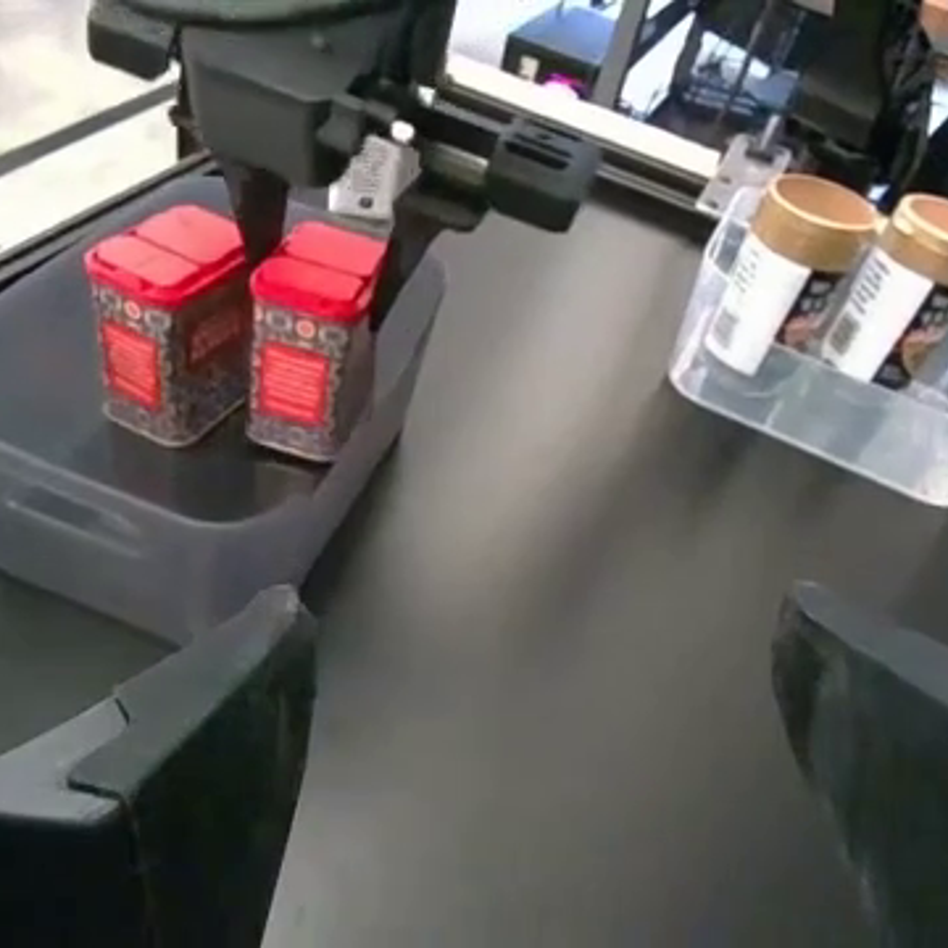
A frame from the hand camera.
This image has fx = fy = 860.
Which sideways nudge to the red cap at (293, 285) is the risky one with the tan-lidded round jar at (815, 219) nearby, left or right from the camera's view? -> right
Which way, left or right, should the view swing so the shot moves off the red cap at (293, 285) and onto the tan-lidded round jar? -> right
